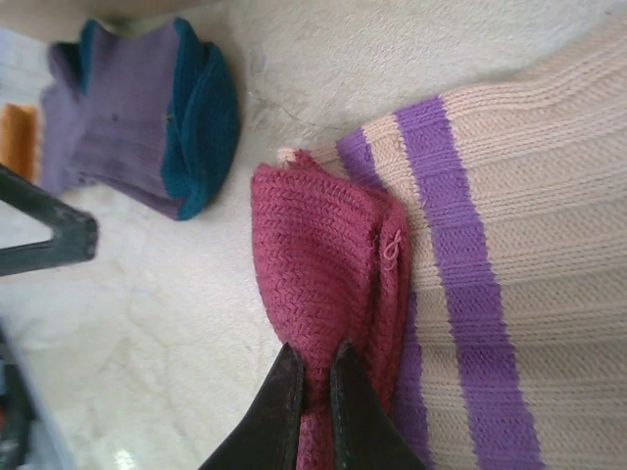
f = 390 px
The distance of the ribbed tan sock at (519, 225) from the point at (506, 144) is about 1.9 cm.
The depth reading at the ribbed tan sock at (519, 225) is 8.5 cm.
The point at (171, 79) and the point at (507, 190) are 14.6 cm apart.
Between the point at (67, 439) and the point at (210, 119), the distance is 26.4 cm.
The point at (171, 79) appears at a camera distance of 16.9 cm.
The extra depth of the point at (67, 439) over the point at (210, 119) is 12.7 cm.
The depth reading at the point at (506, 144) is 8.7 cm.
